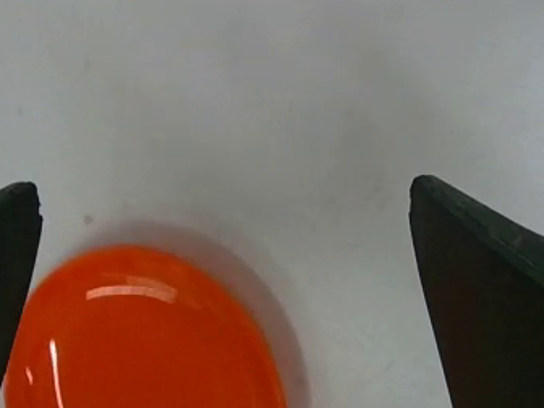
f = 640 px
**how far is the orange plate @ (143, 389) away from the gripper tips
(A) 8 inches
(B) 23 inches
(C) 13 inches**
(A) 8 inches

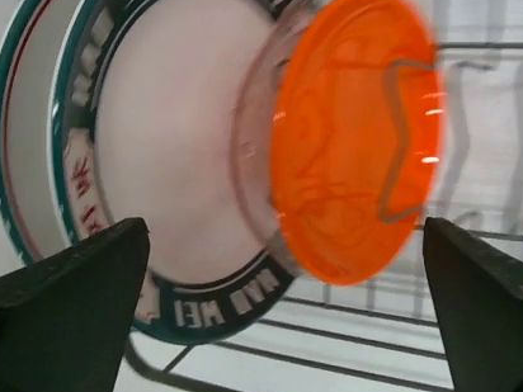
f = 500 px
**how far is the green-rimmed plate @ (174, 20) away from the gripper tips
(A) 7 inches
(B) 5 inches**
(B) 5 inches

